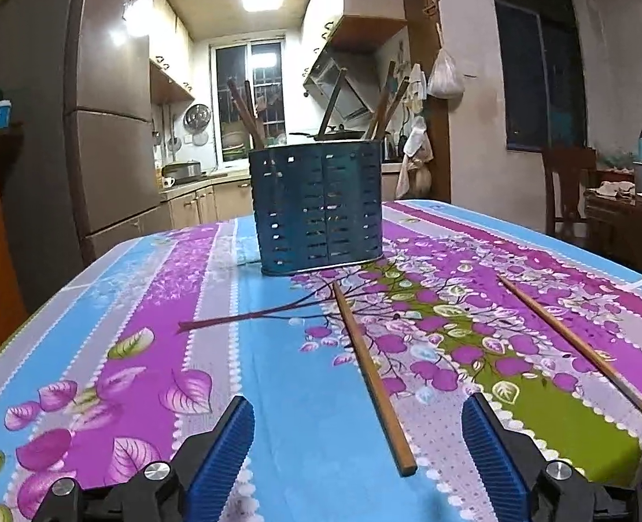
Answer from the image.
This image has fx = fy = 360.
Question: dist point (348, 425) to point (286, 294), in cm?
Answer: 19.0 cm.

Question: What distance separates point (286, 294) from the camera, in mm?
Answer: 344 mm.

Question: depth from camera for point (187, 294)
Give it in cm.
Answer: 37.1 cm.

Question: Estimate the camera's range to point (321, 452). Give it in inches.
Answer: 5.9 in.

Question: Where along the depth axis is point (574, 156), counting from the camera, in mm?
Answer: 1655 mm.

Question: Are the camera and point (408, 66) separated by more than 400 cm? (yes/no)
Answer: No.

